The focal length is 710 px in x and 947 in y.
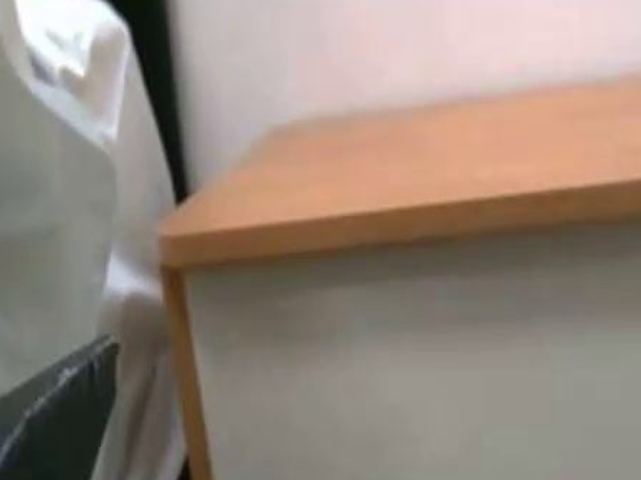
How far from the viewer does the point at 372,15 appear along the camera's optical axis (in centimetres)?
65.6

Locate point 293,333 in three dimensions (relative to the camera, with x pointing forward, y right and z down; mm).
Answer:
(361, -14, 36)

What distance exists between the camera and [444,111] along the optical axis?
0.609 metres

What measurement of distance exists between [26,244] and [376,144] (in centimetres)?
31.5

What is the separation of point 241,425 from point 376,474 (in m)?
0.075

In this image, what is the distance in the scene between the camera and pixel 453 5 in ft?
2.116

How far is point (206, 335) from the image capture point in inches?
14.50

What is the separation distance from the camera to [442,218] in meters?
0.323

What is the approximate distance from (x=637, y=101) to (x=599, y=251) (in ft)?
0.663

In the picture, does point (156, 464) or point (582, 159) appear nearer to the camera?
point (582, 159)

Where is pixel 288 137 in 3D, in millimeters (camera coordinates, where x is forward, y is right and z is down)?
(610, -26, -64)

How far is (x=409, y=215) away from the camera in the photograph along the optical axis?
325 mm

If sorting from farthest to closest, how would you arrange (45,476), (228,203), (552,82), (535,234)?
(552,82) > (228,203) > (535,234) > (45,476)

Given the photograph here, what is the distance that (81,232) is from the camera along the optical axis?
0.750 ft

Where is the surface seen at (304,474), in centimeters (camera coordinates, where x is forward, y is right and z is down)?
(37.5, -0.9, 9.6)

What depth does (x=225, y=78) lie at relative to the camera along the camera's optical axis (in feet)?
2.251

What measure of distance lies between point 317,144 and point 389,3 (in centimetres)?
16.1

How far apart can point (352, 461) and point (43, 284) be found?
0.192m

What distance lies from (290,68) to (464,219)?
0.384 m

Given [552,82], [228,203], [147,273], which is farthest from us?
[552,82]

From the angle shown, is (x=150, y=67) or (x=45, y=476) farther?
(x=150, y=67)

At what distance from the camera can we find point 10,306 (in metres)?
0.226
